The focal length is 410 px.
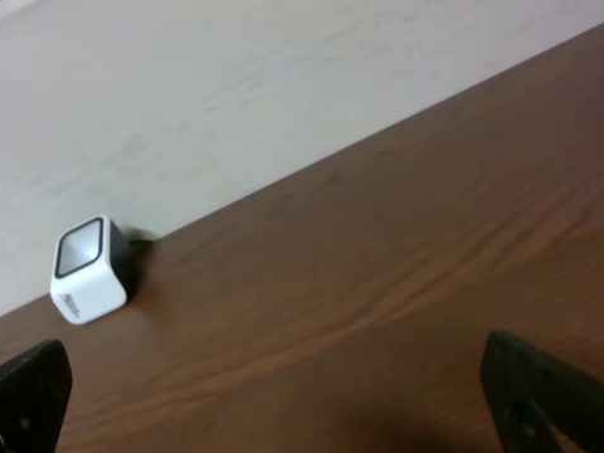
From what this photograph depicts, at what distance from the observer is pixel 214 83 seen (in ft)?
1.74

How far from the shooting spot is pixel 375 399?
27.6cm

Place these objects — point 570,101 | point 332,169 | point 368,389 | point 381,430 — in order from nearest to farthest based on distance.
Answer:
1. point 381,430
2. point 368,389
3. point 570,101
4. point 332,169

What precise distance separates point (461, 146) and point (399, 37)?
182mm

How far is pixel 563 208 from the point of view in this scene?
354mm

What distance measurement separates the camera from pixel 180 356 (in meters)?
0.39

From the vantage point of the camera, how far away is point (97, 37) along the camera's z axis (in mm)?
472

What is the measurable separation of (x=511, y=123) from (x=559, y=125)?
51 mm

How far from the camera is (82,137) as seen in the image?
1.719 feet

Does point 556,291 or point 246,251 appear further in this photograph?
point 246,251

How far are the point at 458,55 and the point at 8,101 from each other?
60.7cm

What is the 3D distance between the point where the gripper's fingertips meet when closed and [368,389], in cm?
21.2

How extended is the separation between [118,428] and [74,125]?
1.254 ft

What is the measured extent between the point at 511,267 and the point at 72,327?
1.674ft

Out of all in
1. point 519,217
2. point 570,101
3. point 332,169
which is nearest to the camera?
point 519,217

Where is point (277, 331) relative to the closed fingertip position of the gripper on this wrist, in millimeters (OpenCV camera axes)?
(-15, 59, 269)

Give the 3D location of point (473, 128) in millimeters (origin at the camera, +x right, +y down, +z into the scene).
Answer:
(211, -121, 522)

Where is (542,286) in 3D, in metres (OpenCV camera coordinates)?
(0.169, 0.042, 0.300)

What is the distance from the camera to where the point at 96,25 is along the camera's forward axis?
0.47 m

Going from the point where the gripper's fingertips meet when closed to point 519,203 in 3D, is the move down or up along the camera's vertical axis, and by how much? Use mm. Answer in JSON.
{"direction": "up", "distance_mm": 55}

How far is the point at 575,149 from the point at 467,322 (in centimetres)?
23.2

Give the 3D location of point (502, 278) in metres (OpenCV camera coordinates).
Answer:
(0.150, 0.039, 0.318)

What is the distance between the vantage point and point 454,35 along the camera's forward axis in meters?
0.58

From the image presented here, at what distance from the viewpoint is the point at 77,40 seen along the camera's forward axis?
0.47 metres

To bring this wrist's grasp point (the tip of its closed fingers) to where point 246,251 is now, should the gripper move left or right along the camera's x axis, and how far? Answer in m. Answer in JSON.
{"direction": "left", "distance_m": 0.062}

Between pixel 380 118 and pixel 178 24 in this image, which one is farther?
pixel 380 118
